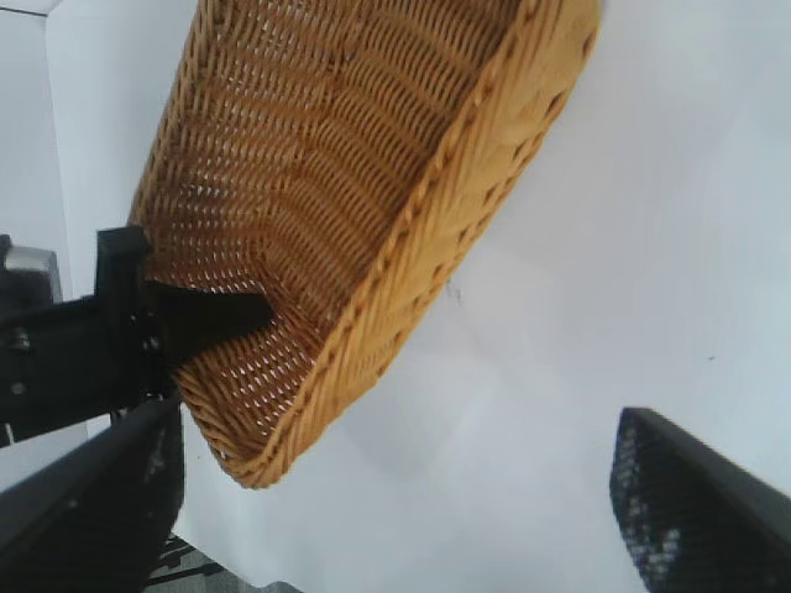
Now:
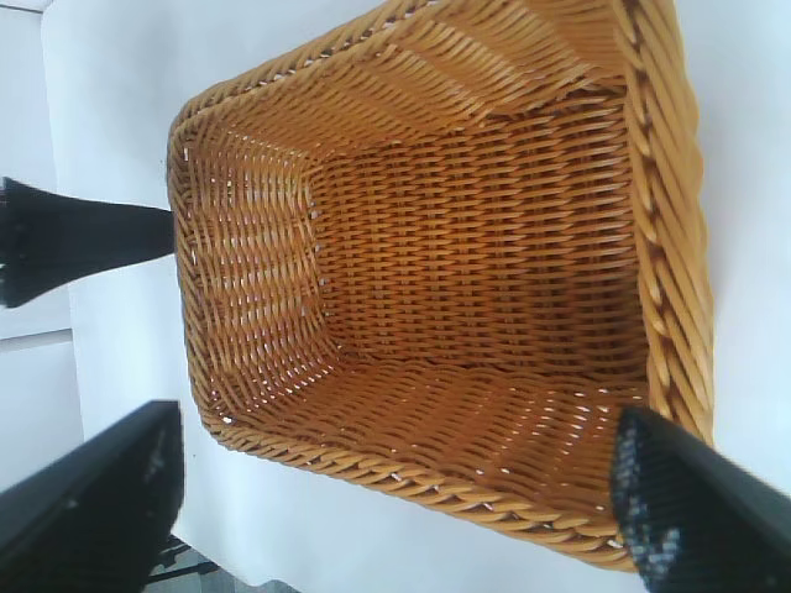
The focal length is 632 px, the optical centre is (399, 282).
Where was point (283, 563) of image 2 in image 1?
[284, 564]
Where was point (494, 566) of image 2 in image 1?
[496, 565]
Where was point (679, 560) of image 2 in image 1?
on the gripper
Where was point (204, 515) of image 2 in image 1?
[205, 517]
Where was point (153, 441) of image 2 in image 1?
on the gripper
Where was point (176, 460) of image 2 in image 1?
on the gripper
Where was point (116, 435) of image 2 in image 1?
on the gripper
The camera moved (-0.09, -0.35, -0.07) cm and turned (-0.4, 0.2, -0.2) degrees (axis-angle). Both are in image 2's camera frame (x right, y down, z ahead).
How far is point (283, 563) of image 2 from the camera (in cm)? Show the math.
In image 1: (284, 564)
Lens distortion: small
Without the rotation = (284, 564) rotated by (0.4, -0.2, 0.2) degrees = (281, 558)
Parallax in y = 558 - 563 = -5 px, too small to triangulate
Estimated depth: about 45.0 cm
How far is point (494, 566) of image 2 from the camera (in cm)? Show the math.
In image 1: (496, 565)
Lens distortion: small
Without the rotation = (496, 565) rotated by (0.4, -0.2, 0.2) degrees = (492, 560)
Parallax in y = 560 - 566 = -6 px, too small to triangulate
Estimated depth: about 32.5 cm
